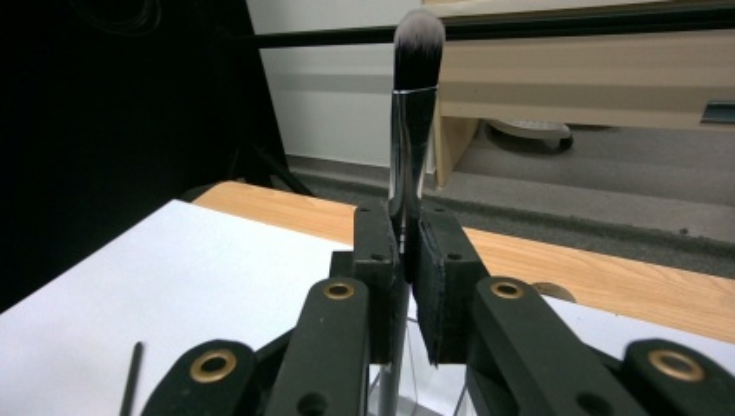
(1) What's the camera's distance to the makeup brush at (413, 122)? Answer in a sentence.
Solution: From where the picture was taken, the makeup brush at (413, 122) is about 82 millimetres away.
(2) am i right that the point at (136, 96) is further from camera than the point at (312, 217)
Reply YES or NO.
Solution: YES
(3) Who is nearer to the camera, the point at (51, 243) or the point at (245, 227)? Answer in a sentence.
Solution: Checking the point at (51, 243) against the point at (245, 227), the one with less depth is the point at (245, 227).
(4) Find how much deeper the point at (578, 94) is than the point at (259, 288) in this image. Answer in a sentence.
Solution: The camera's distance to the point at (578, 94) is greater than its distance to the point at (259, 288) by 786 millimetres.
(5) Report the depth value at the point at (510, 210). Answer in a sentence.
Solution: The camera is separated from the point at (510, 210) by 1437 millimetres.
